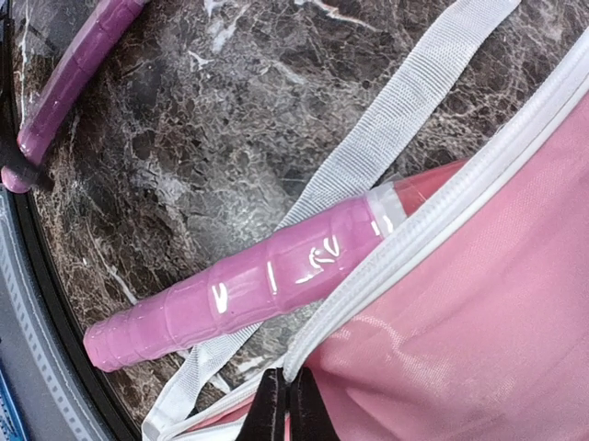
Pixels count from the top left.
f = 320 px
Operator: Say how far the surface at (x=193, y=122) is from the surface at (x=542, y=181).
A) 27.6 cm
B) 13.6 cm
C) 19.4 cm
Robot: B
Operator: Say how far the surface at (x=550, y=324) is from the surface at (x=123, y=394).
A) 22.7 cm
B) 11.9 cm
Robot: A
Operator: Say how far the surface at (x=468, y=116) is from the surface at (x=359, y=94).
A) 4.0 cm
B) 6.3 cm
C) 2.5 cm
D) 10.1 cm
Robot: A
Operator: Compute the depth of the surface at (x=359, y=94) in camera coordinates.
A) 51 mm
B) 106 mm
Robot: B
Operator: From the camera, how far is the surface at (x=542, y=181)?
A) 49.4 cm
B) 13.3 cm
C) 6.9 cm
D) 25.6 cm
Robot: C
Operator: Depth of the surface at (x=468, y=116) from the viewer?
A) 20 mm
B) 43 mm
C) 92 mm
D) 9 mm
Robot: C
